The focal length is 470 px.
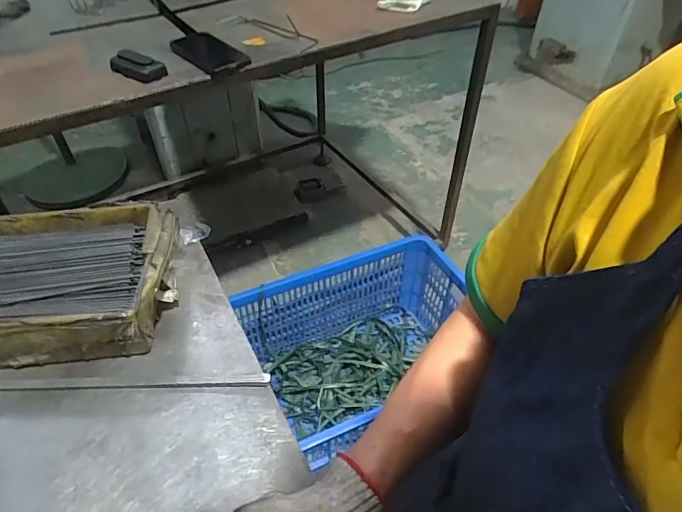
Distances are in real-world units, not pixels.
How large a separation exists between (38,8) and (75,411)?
3.659 feet

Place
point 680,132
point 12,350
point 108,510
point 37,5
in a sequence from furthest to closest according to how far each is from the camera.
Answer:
point 37,5
point 12,350
point 108,510
point 680,132

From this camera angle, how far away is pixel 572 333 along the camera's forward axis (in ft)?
0.801

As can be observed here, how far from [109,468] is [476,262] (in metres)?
0.371

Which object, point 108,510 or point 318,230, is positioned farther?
point 318,230

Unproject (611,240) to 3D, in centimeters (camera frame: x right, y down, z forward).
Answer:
(13.4, -0.8, 24.3)

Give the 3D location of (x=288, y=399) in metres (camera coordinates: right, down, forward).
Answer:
(-0.137, 0.368, 1.189)

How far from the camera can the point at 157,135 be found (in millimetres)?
1762

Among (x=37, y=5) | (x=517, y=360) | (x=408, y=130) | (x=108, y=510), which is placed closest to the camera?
(x=517, y=360)

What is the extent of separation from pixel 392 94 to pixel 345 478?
236.4 centimetres

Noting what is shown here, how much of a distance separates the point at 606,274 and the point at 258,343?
1088 mm

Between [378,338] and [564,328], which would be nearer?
[564,328]

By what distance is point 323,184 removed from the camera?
70.78 inches

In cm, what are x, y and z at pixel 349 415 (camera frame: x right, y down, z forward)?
(1.8, 38.9, 114.5)

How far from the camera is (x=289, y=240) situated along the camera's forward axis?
165.3 centimetres

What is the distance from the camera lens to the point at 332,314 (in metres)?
1.294

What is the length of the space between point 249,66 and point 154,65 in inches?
6.38

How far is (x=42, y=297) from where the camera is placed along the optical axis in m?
0.496

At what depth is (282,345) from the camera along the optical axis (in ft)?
4.156

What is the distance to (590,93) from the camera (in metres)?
2.384

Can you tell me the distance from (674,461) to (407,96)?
248.1 cm

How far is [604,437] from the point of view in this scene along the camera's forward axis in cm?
22.3

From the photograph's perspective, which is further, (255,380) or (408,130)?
(408,130)
